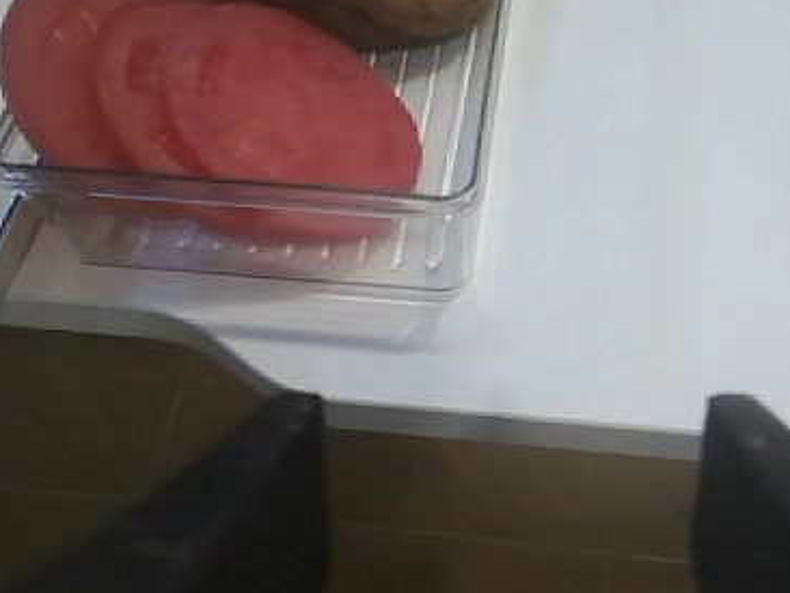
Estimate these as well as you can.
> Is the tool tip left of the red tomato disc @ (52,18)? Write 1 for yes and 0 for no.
0
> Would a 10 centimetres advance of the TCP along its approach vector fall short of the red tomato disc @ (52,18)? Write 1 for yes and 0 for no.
1
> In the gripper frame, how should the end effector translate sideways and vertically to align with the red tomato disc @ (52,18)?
left: 13.0 centimetres, up: 2.6 centimetres
